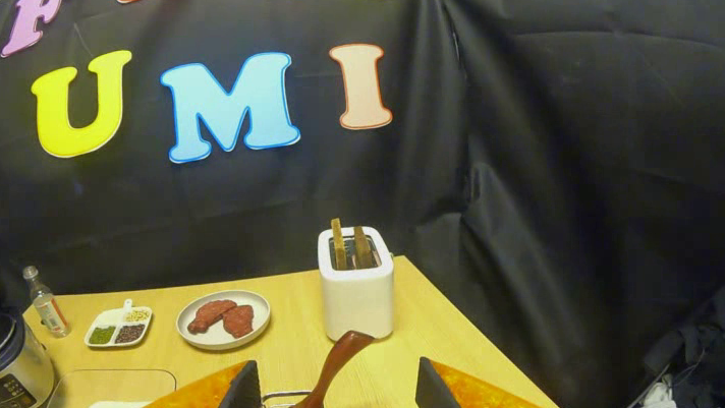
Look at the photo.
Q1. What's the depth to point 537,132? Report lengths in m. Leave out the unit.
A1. 0.83

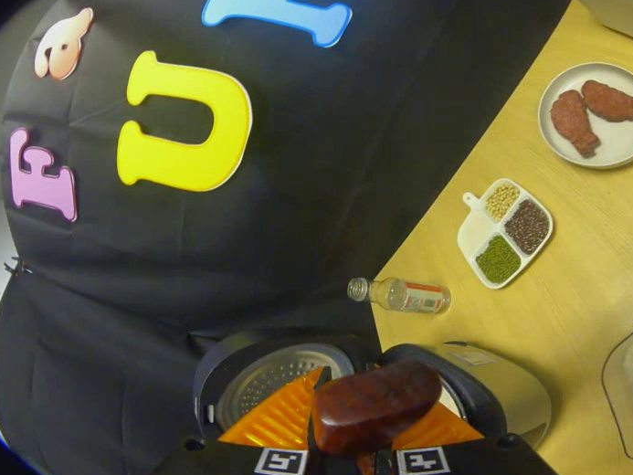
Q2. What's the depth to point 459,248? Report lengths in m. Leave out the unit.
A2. 0.50

